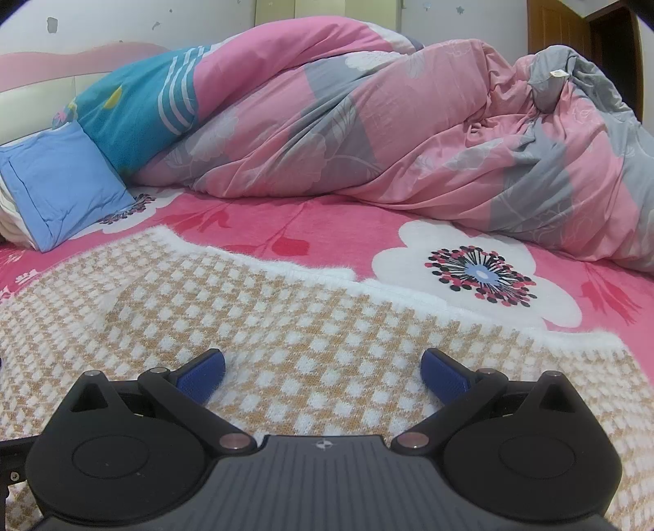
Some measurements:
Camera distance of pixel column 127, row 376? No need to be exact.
The distance from the camera to pixel column 127, row 376 comes out to 12 cm.

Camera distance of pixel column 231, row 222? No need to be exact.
The distance from the camera to pixel column 231, row 222 comes out to 42 cm.

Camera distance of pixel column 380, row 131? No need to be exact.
The distance from the camera to pixel column 380, row 131 comes out to 41 cm.

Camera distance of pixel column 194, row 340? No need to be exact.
The distance from the camera to pixel column 194, row 340 comes out to 14 cm.

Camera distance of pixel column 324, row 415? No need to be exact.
The distance from the camera to pixel column 324, row 415 comes out to 11 cm.

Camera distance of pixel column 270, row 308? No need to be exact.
The distance from the camera to pixel column 270, row 308 comes out to 16 cm.

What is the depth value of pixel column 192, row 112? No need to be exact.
From the viewpoint of this photo, pixel column 192, row 112 is 44 cm away.

